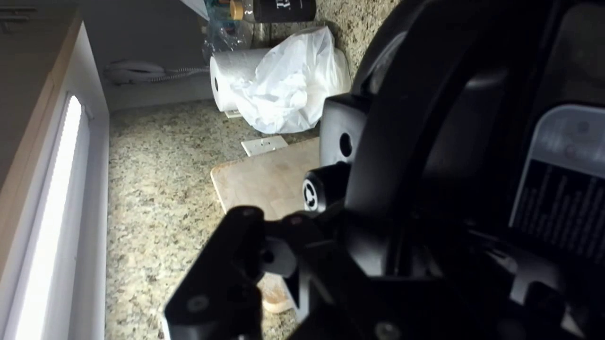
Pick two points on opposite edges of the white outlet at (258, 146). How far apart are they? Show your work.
Real span: about 10.8 cm
Edge pixels: (244, 149), (284, 141)
Span in pixels = sqrt((284 - 244)^2 + (149 - 141)^2) = 41 px
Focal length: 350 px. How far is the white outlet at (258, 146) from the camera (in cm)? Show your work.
Distance = focal length * real span / span in pixels = 350 * 10.8 / 41 = 92.2 cm
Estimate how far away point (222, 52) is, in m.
0.985
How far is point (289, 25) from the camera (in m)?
1.083
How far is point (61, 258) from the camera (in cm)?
50.7
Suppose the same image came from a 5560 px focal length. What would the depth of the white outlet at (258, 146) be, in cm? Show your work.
Distance = focal length * real span / span in pixels = 5560 * 10.8 / 41 = 1464.6 cm
